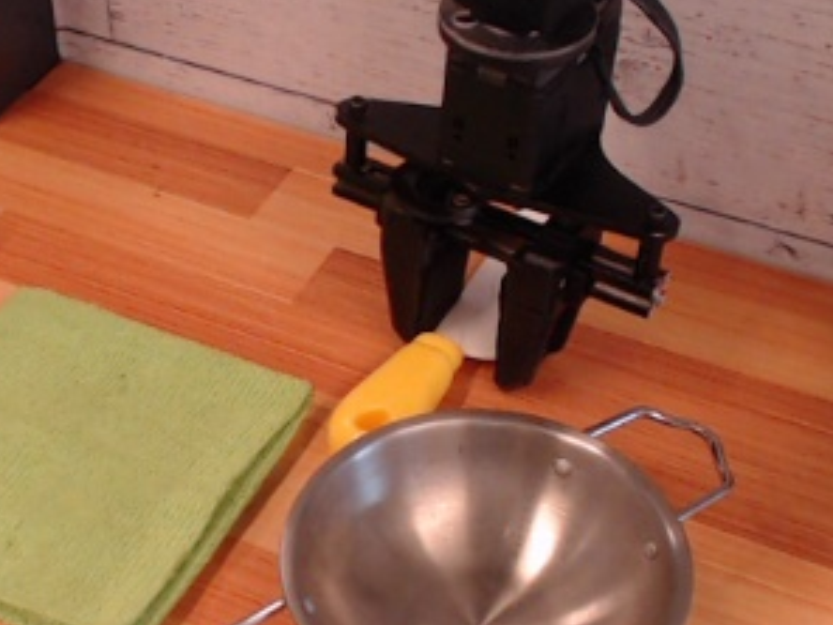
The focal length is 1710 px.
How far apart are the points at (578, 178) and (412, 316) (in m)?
0.067
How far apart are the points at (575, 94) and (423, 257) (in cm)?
6.6
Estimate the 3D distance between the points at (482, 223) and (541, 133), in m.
0.039
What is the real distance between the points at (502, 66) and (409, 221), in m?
0.065
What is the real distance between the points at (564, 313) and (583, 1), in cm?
8.4
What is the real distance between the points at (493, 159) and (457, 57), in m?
0.029
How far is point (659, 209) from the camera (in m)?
0.448
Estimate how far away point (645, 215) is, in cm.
44.6
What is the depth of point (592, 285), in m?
0.462
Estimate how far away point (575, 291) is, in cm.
46.6
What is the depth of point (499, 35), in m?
0.423
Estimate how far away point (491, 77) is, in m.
0.434
